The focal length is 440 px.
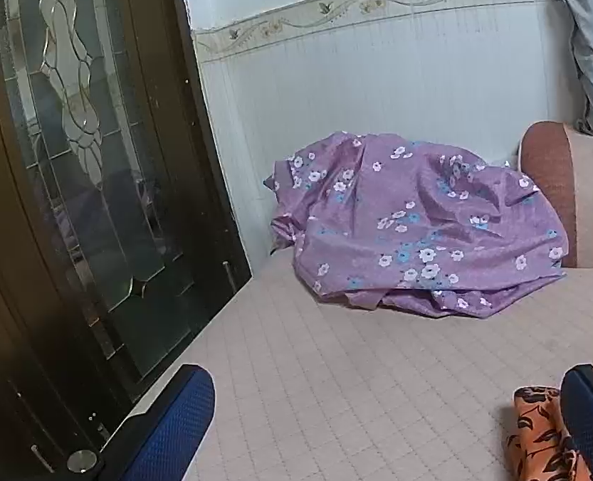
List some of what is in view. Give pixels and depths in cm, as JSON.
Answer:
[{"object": "crumpled purple flowered garment", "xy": [413, 233], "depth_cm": 73.7}, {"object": "brown glazed door", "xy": [30, 97], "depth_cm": 76.9}]

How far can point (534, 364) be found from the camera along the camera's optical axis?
0.50 metres

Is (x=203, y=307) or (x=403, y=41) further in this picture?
(x=203, y=307)

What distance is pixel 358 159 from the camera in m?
0.94

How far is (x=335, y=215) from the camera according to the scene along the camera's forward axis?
0.91 m

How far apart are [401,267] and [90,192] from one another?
71.1 cm

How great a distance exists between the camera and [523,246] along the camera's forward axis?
2.169ft

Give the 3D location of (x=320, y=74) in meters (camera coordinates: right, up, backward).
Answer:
(0.053, 0.446, -1.119)

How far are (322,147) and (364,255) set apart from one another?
405 mm

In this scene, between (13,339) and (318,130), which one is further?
(318,130)

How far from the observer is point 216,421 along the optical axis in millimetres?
550

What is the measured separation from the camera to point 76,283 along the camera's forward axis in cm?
89.7

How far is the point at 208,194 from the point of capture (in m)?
1.28

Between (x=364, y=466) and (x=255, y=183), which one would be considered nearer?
(x=364, y=466)

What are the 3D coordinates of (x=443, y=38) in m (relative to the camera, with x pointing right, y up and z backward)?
(0.334, 0.493, -0.930)

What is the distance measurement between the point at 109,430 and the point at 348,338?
0.67 m

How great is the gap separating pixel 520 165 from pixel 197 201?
2.821 feet

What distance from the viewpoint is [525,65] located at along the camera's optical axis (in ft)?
2.83
